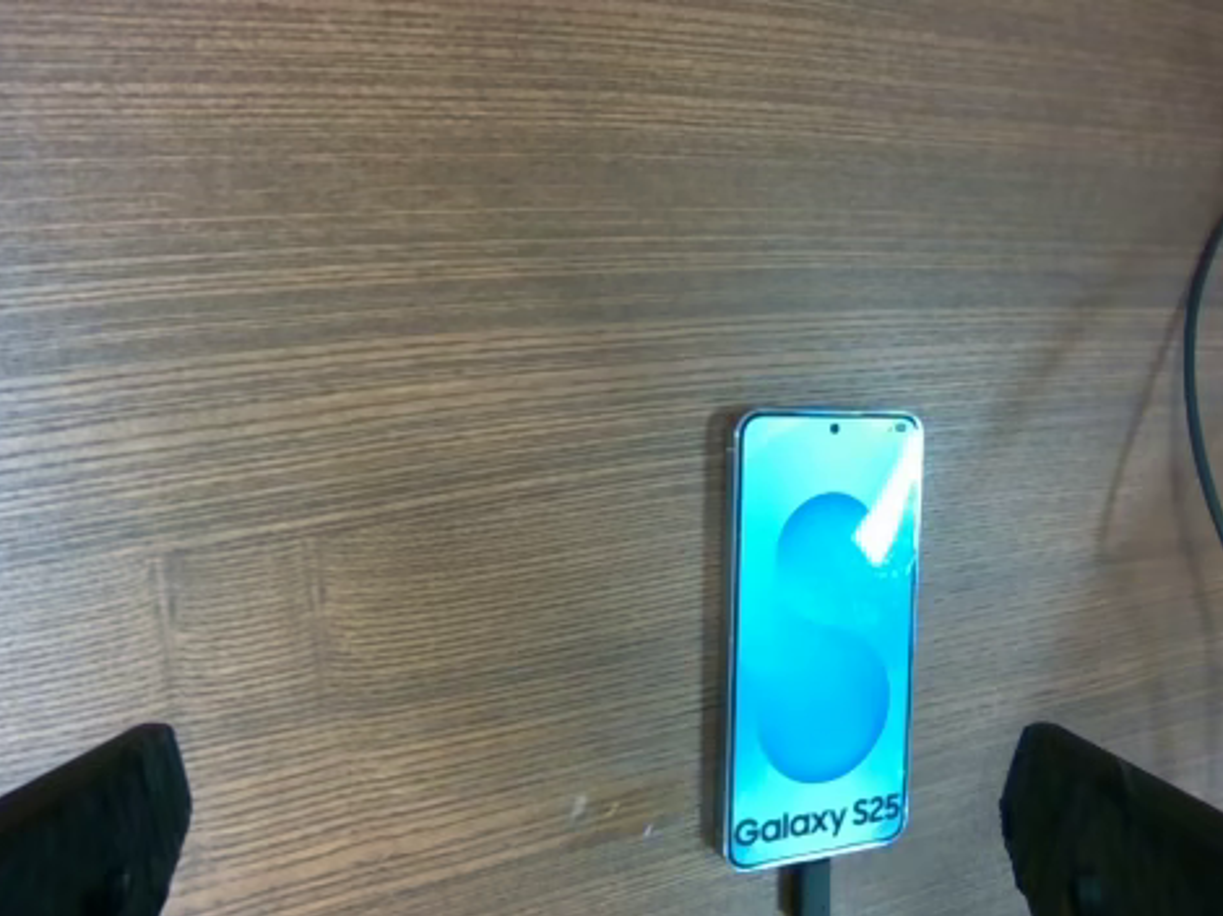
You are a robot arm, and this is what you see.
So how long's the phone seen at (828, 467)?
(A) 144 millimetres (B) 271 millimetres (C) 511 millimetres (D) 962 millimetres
(A) 144 millimetres

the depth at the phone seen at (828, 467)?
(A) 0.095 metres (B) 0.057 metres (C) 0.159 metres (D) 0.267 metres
(D) 0.267 metres

